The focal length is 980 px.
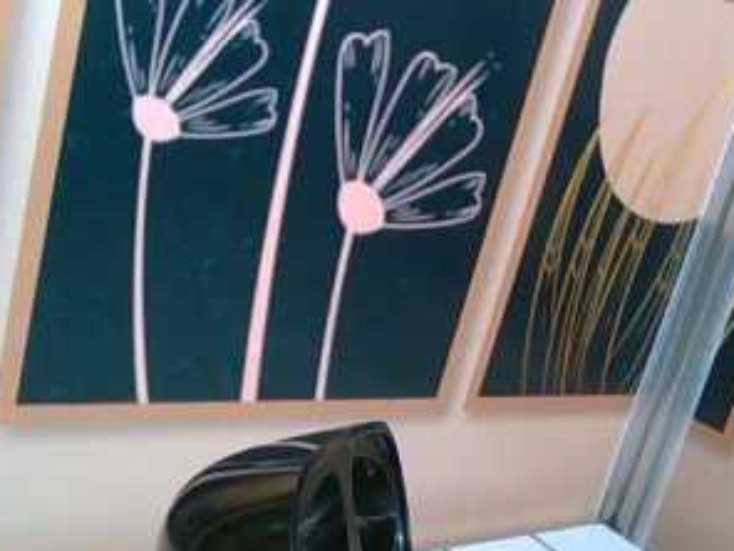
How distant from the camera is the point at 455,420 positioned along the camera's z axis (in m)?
0.754

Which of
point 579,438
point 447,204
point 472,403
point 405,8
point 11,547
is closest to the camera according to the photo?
point 11,547

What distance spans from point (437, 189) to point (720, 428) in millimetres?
388

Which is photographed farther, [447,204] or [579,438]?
[579,438]

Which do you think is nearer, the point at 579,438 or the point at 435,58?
the point at 435,58

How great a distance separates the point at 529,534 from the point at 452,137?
0.382 m

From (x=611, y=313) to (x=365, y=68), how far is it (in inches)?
13.52

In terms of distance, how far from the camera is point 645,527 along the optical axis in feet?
2.971

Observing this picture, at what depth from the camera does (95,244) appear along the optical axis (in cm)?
54.4

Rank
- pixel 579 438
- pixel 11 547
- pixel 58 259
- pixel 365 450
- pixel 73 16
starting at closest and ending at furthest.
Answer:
pixel 365 450 < pixel 73 16 < pixel 58 259 < pixel 11 547 < pixel 579 438

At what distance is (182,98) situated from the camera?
545 millimetres

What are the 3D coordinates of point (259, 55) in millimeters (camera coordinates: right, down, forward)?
(-58, -120, 563)

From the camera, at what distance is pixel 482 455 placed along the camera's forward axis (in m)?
0.788

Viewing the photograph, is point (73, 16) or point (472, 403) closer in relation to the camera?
point (73, 16)

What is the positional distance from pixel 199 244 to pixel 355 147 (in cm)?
11.5

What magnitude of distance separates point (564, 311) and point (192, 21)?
0.391 metres

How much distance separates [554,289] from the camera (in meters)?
0.773

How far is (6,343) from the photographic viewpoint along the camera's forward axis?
534 mm

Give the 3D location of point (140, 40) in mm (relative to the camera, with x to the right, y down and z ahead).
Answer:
(-113, -117, 522)

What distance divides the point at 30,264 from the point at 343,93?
0.203 meters

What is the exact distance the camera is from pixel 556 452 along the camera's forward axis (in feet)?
2.785

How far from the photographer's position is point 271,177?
593 millimetres

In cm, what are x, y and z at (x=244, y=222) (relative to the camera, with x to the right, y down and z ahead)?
(-7.0, -3.0, 59.1)
